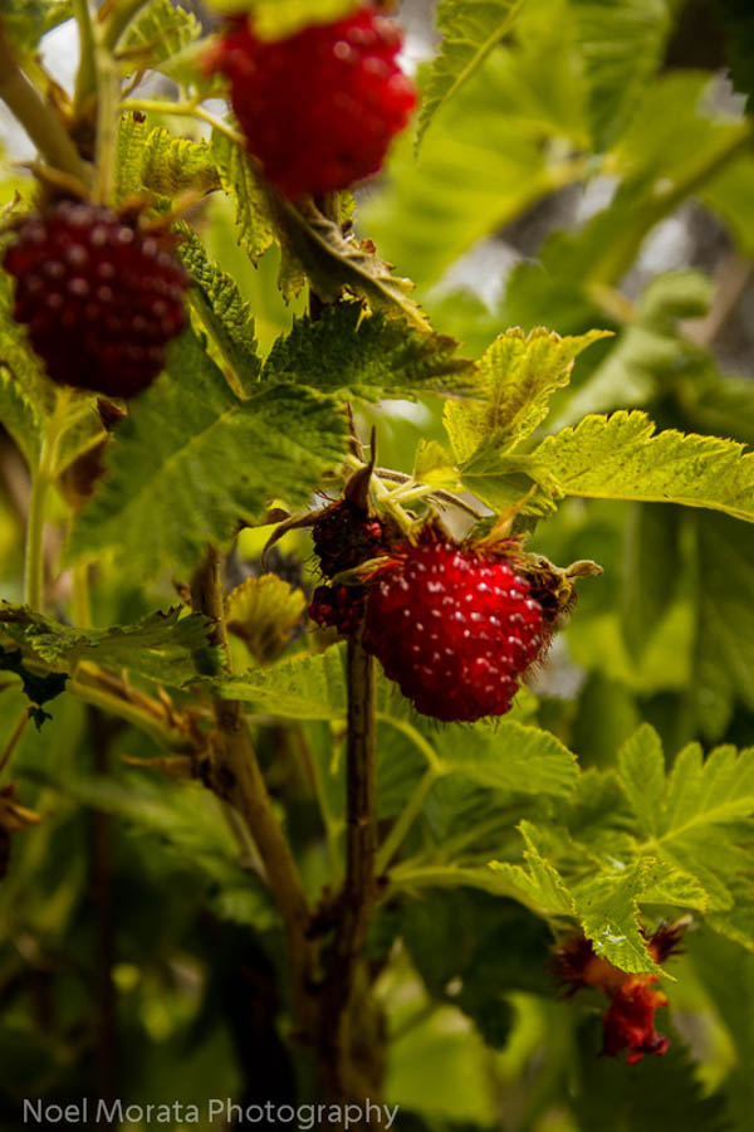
(1) will need to grip the thorny stem at (x=255, y=793), how wide is it
Answer in centimeters.
Solution: about 0.5 cm
(2) To pick up the dark red raspberry at (x=454, y=628), how wide is it across, in centimeters?
Solution: about 2.0 cm
(3) What's the distance from my viewpoint to the thorny stem at (x=255, y=793), in centimeters?
Solution: about 20.3 cm
